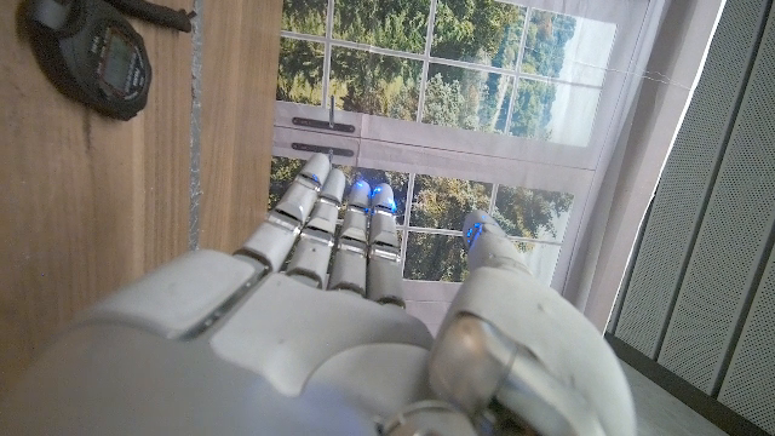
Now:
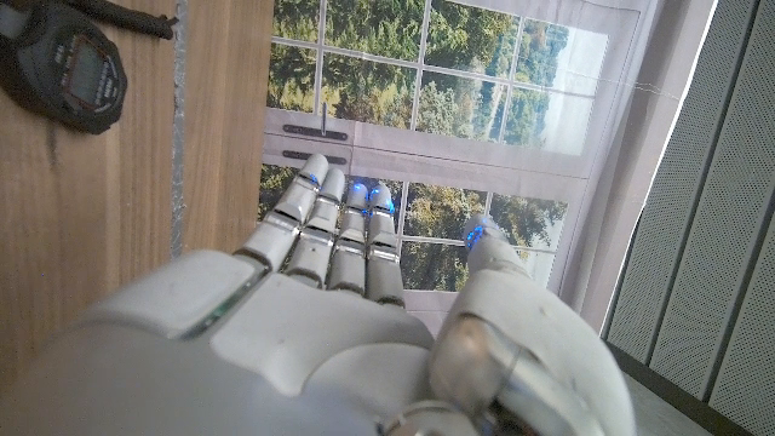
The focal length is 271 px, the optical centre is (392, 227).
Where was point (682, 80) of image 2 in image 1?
[692, 69]
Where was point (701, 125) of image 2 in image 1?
[714, 116]
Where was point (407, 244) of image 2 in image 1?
[413, 235]
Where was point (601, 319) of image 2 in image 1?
[607, 311]
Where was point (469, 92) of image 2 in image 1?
[475, 84]
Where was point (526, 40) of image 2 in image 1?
[532, 31]
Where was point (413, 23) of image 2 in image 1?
[419, 15]
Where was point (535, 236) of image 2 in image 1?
[541, 228]
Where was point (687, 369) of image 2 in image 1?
[696, 365]
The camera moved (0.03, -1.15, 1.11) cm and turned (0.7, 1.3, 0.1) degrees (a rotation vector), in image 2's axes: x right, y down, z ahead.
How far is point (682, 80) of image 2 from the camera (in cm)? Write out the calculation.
Match in image 1: (692, 69)
Lens distortion: small, but non-square pixels can throw off triangulation
Estimated depth ~ 58.0 cm
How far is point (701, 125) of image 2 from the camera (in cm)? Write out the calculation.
Match in image 1: (714, 116)
Lens distortion: small, but non-square pixels can throw off triangulation
Estimated depth ~ 104.0 cm
